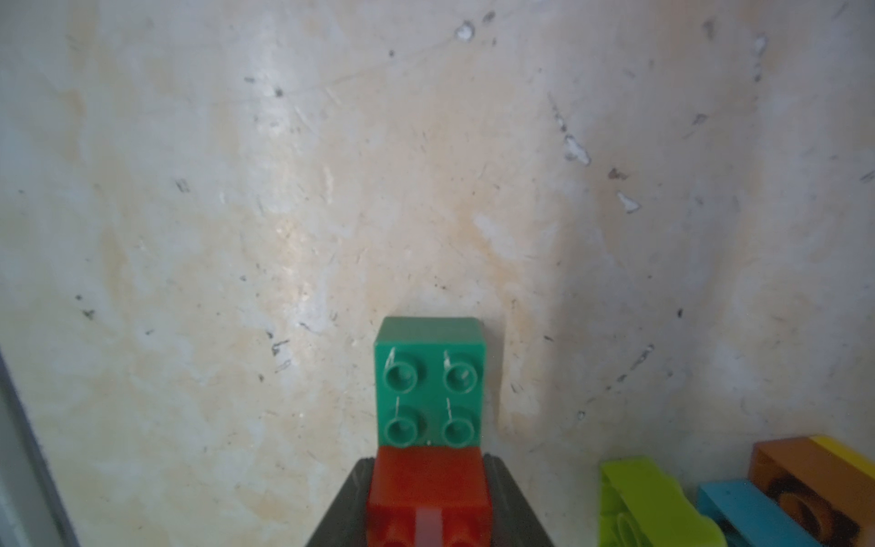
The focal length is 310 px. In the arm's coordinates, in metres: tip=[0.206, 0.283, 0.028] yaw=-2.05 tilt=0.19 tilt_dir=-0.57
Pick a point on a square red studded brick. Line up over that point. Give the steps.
Square red studded brick: at (428, 493)
Spot straight below the gripper: (433, 465)
Gap right in the image: about -0.002 m
Gap up in the image: about 0.009 m (measured parallel to the ground, though from here the point appears below the landing spot)
Image right, in the arm's axes = (cos(yaw), sin(yaw)) = (cos(-2.05), sin(-2.05)) = (-0.461, -0.887)
Image up, in the arm's axes = (-sin(yaw), cos(yaw)) = (0.887, -0.461)
Move = gap right * image right + gap up * image up = -0.002 * (-0.461, -0.887) + 0.009 * (0.887, -0.461) = (0.009, -0.002) m
Target = tip + move = (0.206, 0.283) + (0.009, -0.002) = (0.215, 0.281) m
Length of the move = sqrt(0.009^2 + (-0.002)^2) = 0.009 m
Lined up already (within 0.02 m)? 0.009 < 0.02, so yes
